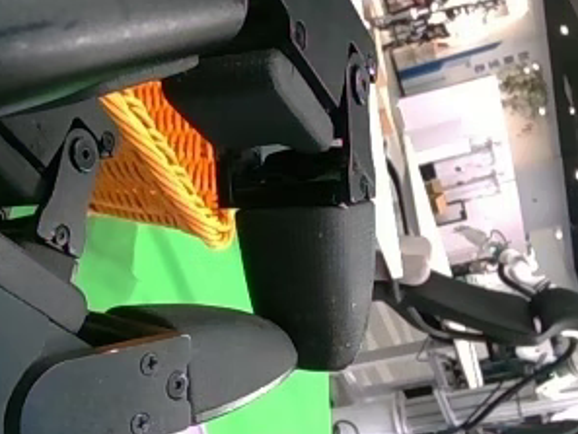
[request] How far does the surface at (166, 220) sit from the basket at (164, 160)?
A. 21.5 cm
B. 11.1 cm
C. 41.6 cm
D. 5.7 cm
[reply] D.
[request] Find the distance between the basket at (164, 160) and the camera.
A. 22.6 cm
B. 56.2 cm
C. 14.3 cm
D. 35.6 cm
[reply] D.
[request] Depth reading at the surface at (57, 390)?
A. 5.2 cm
B. 9.1 cm
[reply] B.
[request] Please identify which of the surface at (166, 220) and the surface at (135, 250) is nearest the camera.
A. the surface at (135, 250)
B. the surface at (166, 220)
[reply] B.
[request] Depth to the surface at (289, 90), please.
A. 3.5 cm
B. 11.6 cm
C. 6.4 cm
D. 1.9 cm
[reply] B.
[request] Figure out whether the surface at (127, 36) or the surface at (419, 117) is nearer the camera.
A. the surface at (127, 36)
B. the surface at (419, 117)
[reply] A.
